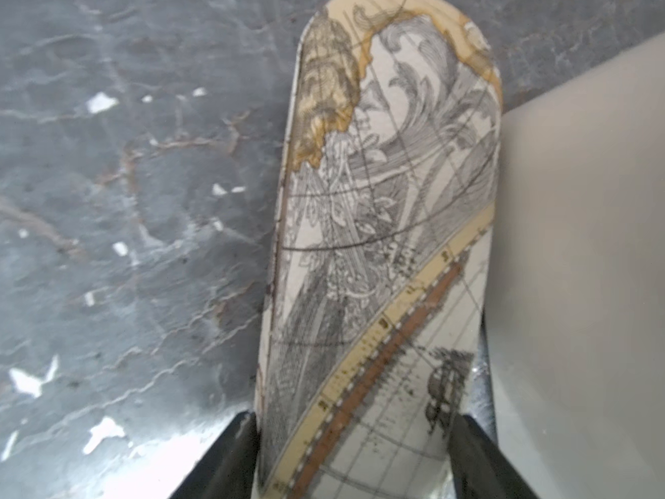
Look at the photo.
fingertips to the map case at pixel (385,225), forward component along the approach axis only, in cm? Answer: Around 1.2 centimetres
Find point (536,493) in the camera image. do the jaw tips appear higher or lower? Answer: Higher
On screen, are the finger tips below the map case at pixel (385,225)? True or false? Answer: True
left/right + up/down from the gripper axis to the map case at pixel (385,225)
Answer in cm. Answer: Right 0.6 centimetres / up 5.3 centimetres
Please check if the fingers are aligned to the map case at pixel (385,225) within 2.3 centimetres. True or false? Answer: False
